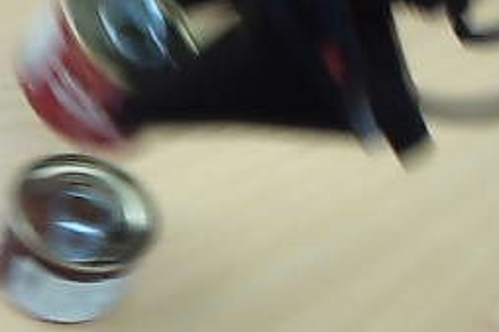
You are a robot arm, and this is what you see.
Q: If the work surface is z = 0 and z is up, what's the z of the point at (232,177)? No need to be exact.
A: Its height is 0 in.
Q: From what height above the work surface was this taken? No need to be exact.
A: The camera is at 12 in.
